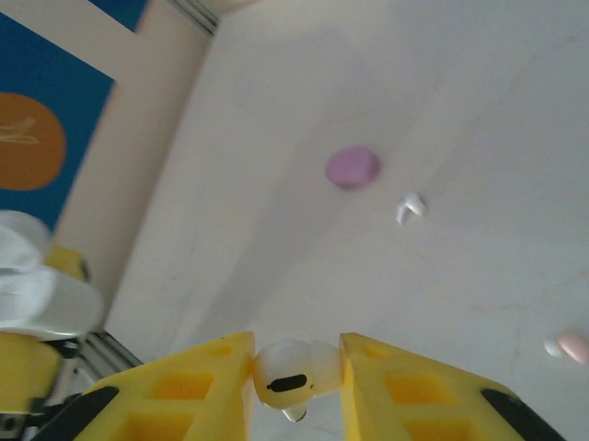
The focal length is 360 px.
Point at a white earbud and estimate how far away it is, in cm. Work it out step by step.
Position in the image: (290, 375)
Endpoints: (253, 380), (340, 380)
Span in the image = 340 − 253 = 87 px
Physical span ≈ 2.0 cm
Depth = focal length × physical span ÷ span in the image = 360 × 2.0 ÷ 87 = 8.3 cm
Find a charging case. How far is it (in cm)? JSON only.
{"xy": [41, 294], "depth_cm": 12.0}
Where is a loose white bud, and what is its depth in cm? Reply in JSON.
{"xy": [409, 207], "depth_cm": 35.8}
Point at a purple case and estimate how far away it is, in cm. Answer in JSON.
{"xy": [352, 168], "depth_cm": 39.8}
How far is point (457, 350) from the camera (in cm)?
29.9
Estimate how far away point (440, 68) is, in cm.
39.5
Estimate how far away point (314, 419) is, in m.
0.360
